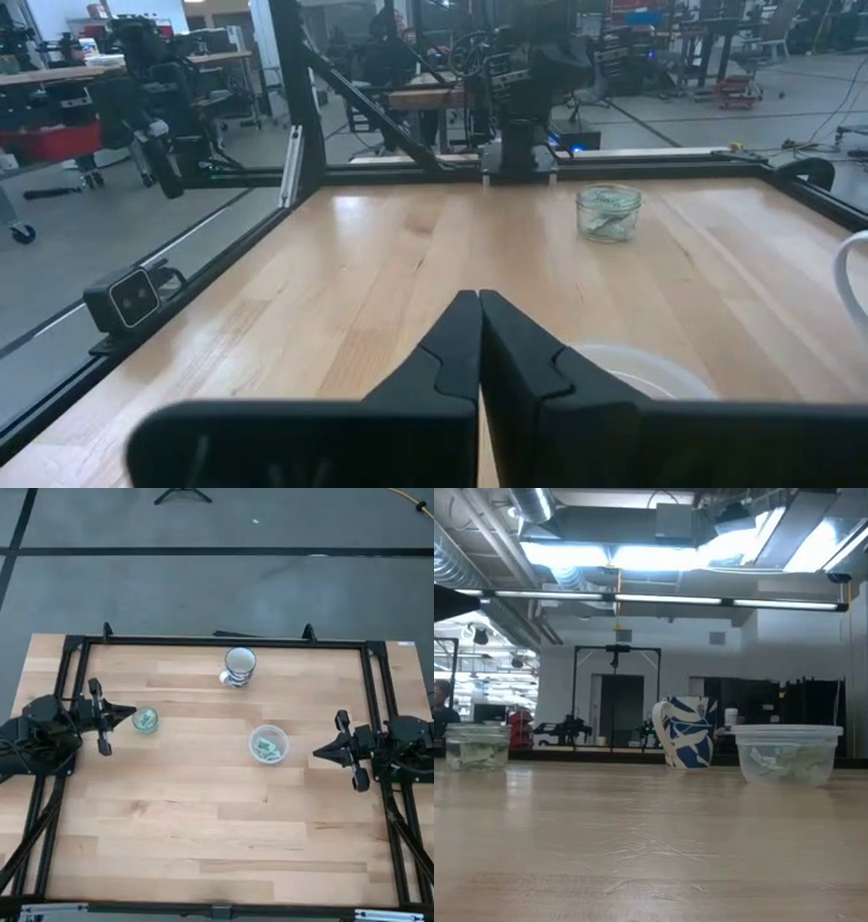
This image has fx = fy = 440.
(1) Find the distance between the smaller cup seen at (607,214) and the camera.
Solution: approximately 19.8 inches
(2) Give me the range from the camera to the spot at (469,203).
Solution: approximately 25.8 inches
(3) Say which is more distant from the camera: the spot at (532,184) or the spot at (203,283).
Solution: the spot at (532,184)
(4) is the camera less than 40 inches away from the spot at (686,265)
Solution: yes
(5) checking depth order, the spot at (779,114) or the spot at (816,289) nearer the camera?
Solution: the spot at (816,289)
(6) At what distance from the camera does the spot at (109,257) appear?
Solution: approximately 97.7 inches
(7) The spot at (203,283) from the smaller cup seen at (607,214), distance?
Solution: approximately 18.0 inches
